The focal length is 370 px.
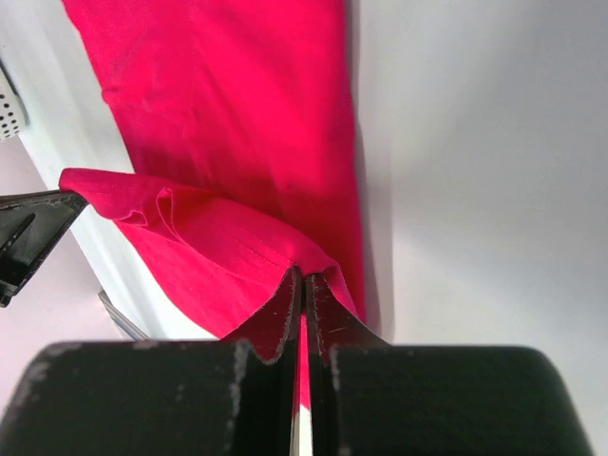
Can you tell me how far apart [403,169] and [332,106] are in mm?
39

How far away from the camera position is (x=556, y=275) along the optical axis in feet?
0.429

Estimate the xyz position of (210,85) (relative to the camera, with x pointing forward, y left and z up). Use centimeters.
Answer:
(19.4, 5.1, 7.2)

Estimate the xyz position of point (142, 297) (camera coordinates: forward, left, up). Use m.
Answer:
(0.556, 0.251, -0.112)

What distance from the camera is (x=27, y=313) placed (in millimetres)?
720

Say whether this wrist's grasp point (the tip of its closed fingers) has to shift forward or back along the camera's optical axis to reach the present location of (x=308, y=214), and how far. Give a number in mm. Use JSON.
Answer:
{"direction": "forward", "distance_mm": 37}

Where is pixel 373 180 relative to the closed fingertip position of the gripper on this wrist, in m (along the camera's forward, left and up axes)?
(0.015, -0.030, 0.036)

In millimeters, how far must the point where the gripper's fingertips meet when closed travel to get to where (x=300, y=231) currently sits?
30

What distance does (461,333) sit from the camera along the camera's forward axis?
174 mm

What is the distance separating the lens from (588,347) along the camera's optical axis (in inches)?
5.33

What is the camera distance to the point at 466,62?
0.387ft

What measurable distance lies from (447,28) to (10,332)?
900mm

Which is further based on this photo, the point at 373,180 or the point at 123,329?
the point at 123,329

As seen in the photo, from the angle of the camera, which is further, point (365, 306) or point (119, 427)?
point (365, 306)

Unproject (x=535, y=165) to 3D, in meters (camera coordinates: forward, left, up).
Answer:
(0.119, -0.074, 0.019)

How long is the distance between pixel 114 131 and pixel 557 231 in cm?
34.0

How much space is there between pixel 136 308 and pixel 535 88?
65.3cm

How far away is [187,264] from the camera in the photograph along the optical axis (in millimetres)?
283

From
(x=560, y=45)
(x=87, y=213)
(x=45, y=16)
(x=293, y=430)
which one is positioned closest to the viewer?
(x=293, y=430)

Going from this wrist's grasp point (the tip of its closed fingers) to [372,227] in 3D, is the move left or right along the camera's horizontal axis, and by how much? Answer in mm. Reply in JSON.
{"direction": "right", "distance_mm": 32}

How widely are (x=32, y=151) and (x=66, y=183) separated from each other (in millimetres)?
386

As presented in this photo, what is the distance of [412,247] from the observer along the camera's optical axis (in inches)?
6.61

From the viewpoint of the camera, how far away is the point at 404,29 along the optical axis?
0.126m

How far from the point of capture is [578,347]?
0.138 m

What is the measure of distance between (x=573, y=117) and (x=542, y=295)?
0.067 meters

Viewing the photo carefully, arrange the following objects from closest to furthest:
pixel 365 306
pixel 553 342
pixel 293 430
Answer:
pixel 293 430 < pixel 553 342 < pixel 365 306

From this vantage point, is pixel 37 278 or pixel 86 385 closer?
pixel 86 385
